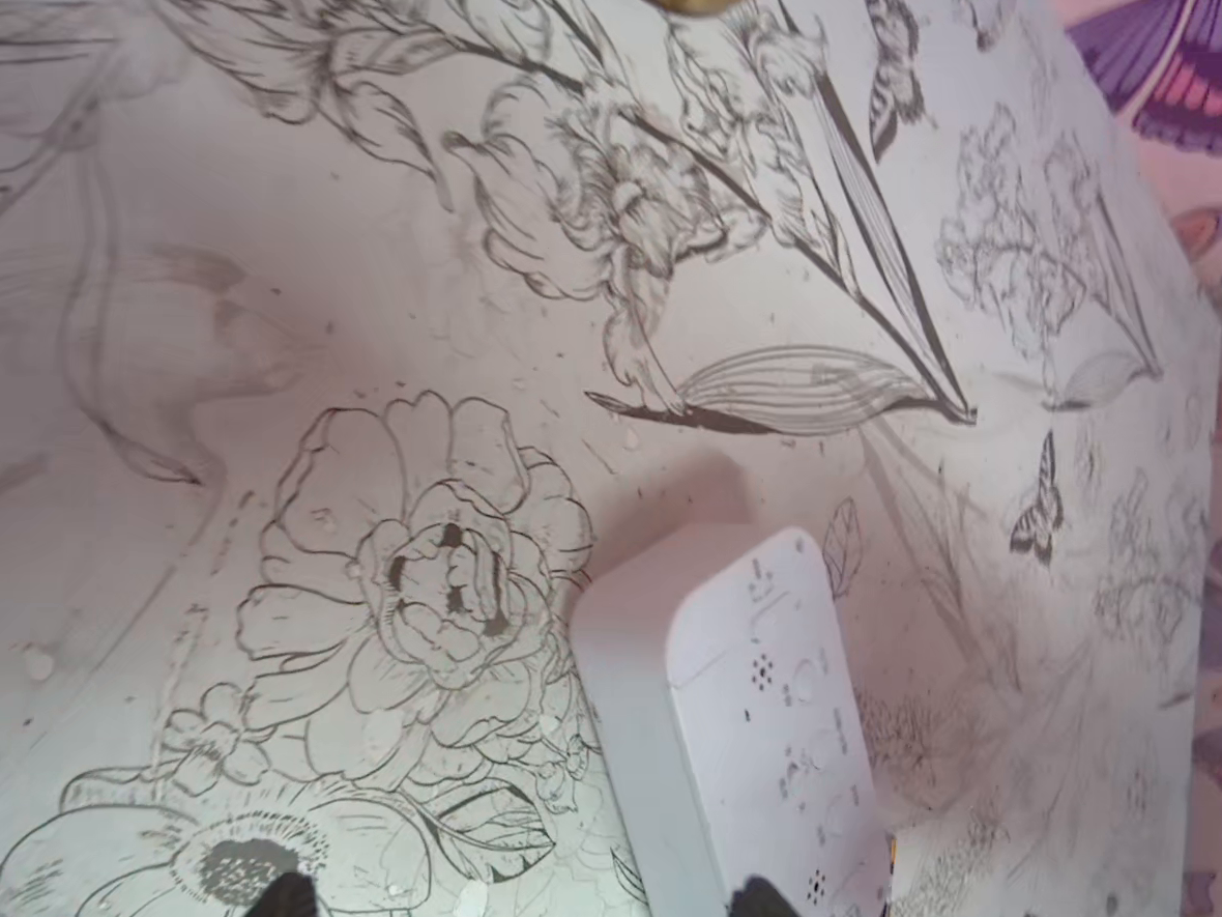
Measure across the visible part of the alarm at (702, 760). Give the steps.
True span ≈ 8.5 cm
Endpoints: (611, 782), (862, 724)
Span in the image = √((862 - 611)² + (782 - 724)²) = 258 px
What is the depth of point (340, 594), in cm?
18.1
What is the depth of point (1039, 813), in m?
0.425
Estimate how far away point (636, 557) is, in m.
0.230
